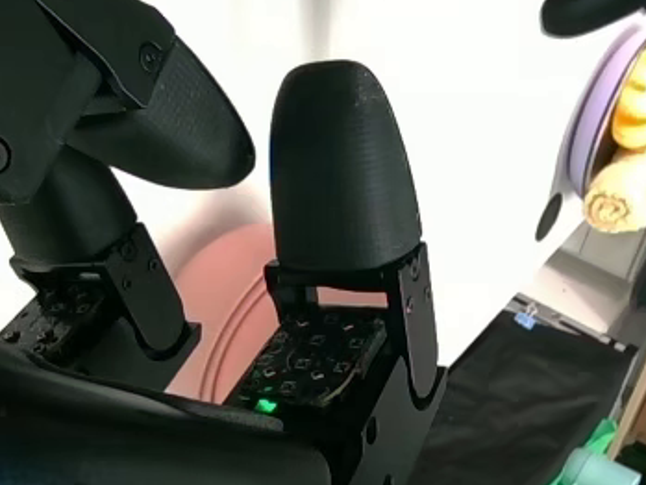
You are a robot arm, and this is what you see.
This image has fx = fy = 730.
How far from the surface at x=619, y=132 is the surface at x=459, y=373 in cm? Format: JSON
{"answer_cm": 43.3}
Let me know the depth of the surface at x=619, y=132. In cm, please. Format: JSON
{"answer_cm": 73.9}
How far away from the viewer does the surface at x=224, y=274 sit in cm? Format: JSON
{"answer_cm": 35.8}
What's the distance from my viewpoint to the surface at x=459, y=373 in cm? Format: JSON
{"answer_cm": 103.4}
